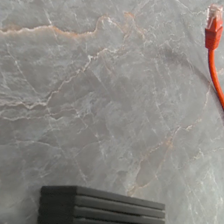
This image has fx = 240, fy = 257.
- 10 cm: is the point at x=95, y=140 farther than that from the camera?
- yes
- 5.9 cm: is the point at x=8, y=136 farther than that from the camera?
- yes
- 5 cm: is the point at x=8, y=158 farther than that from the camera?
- yes
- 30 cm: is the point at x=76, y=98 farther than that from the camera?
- no
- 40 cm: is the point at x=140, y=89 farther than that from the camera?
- no
